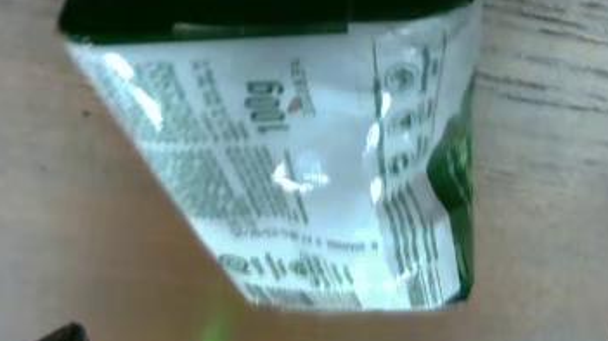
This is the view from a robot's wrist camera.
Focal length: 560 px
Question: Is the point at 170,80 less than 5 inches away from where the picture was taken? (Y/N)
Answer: Y

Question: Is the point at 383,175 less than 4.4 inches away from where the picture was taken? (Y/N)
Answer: Y

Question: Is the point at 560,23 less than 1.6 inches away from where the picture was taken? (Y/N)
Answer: N

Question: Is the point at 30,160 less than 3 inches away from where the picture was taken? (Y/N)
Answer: N

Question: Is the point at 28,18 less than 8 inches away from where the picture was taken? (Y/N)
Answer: Y

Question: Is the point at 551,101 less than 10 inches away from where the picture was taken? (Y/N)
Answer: Y

